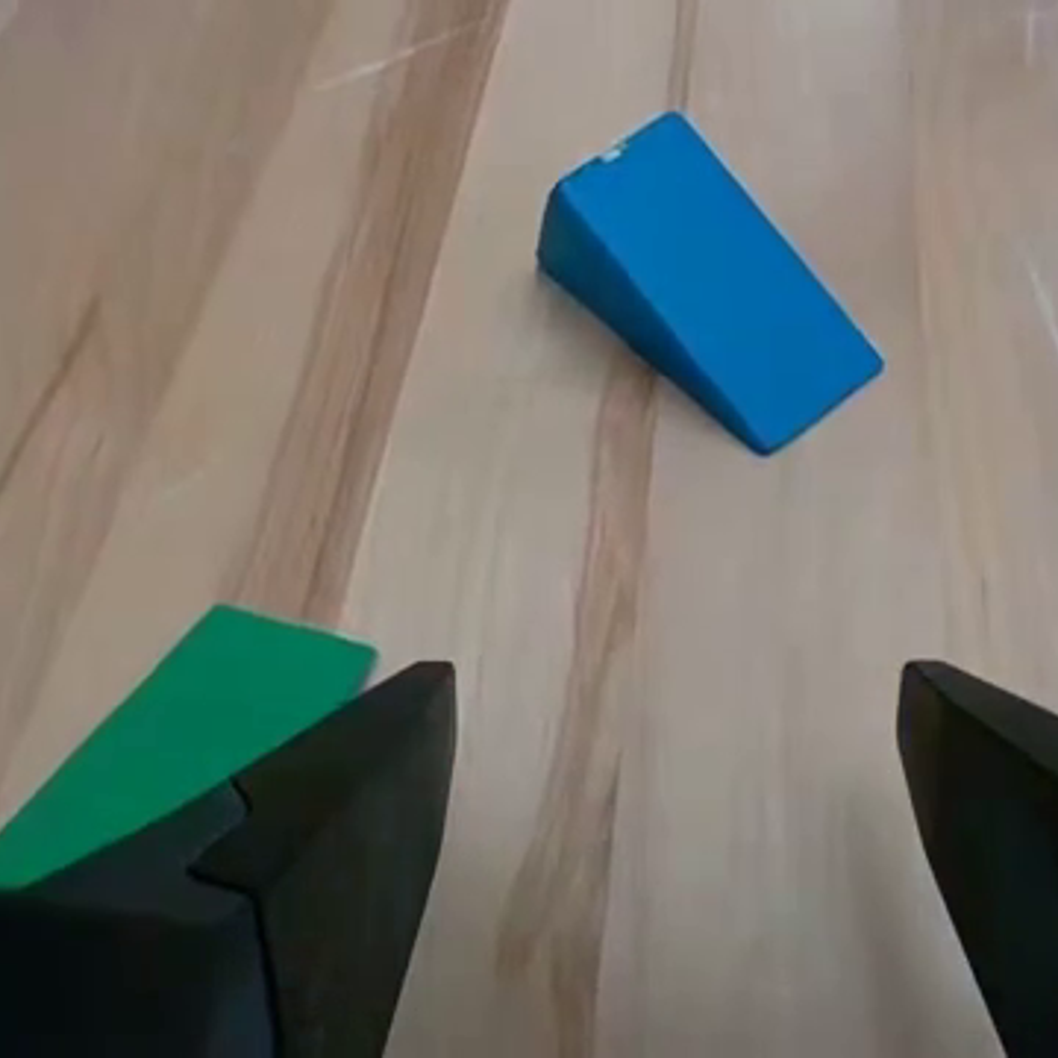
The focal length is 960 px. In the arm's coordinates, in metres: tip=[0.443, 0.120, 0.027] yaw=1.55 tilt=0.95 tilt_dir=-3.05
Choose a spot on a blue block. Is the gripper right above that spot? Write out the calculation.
Blue block: at (662, 248)
Where the gripper would land: (694, 777)
Gap right in the image ≈ 0.001 m
Gap up in the image ≈ 0.082 m
Image right, in the arm's axes = (cos(yaw), sin(yaw)) = (cos(1.55), sin(1.55)) = (0.021, 1.000)
Image up, in the arm's axes = (-sin(yaw), cos(yaw)) = (-1.000, 0.021)
Move = gap right · image right + gap up · image up = 0.001 · (0.021, 1.000) + 0.082 · (-1.000, 0.021) = (-0.082, 0.003) m
Target = tip + move = (0.443, 0.120) + (-0.082, 0.003) = (0.361, 0.123) m
Length of the move = √((-0.082)² + 0.003²) = 0.082 m
Lined up (within 0.02 m)? 0.082 ≥ 0.02, so no
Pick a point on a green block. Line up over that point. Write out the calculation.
Green block: at (260, 674)
Where the gripper would land: (694, 777)
Gap right in the image ≈ -0.063 m
Gap up in the image ≈ 0.017 m
Image right, in the arm's axes = (cos(yaw), sin(yaw)) = (cos(1.55), sin(1.55)) = (0.021, 1.000)
Image up, in the arm's axes = (-sin(yaw), cos(yaw)) = (-1.000, 0.021)
Move = gap right · image right + gap up · image up = -0.063 · (0.021, 1.000) + 0.017 · (-1.000, 0.021) = (-0.018, -0.063) m
Target = tip + move = (0.443, 0.120) + (-0.018, -0.063) = (0.425, 0.057) m
Length of the move = √((-0.018)² + (-0.063)²) = 0.066 m
Lined up to begin with (within 0.02 m)? 0.066 ≥ 0.02, so no
